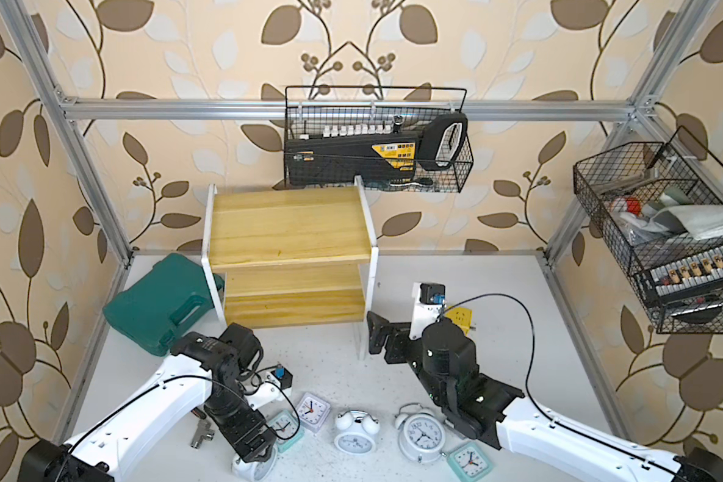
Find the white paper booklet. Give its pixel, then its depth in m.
(701, 222), 0.647 m
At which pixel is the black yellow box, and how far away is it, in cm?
(331, 158), 84.6 cm
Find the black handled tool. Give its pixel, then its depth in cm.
(434, 129), 85.2 cm
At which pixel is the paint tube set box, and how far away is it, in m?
(719, 265), 0.668 m
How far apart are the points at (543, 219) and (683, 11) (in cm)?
49.2
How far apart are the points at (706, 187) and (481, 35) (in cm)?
46.6
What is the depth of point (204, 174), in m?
1.075
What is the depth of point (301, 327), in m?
0.907
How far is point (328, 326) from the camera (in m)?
0.904
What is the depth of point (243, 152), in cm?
102.6
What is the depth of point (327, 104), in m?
0.919
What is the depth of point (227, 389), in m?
0.630
